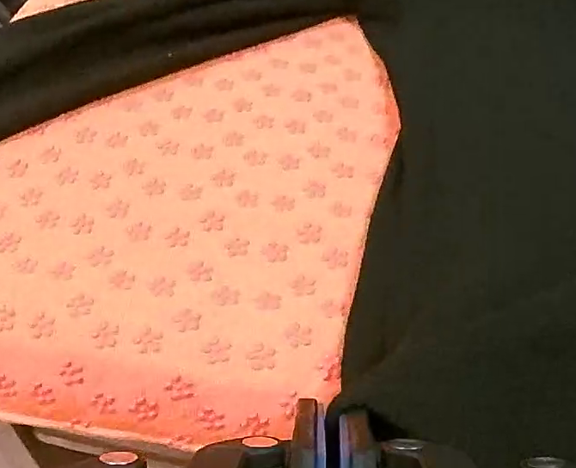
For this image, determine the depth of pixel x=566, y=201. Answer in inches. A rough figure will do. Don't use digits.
Thirteen inches.

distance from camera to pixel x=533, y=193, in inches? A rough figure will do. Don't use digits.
Thirteen inches.

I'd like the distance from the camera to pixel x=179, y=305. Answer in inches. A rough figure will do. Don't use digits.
Eleven inches.

